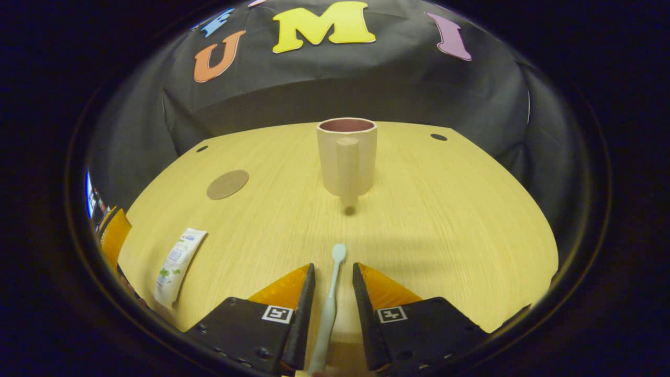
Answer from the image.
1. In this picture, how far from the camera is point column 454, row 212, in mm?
193 millimeters
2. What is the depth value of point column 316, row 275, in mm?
145 millimeters
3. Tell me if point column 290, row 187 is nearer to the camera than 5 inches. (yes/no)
No
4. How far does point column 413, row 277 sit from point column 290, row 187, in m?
0.218 meters
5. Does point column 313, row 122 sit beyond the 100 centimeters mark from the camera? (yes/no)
No
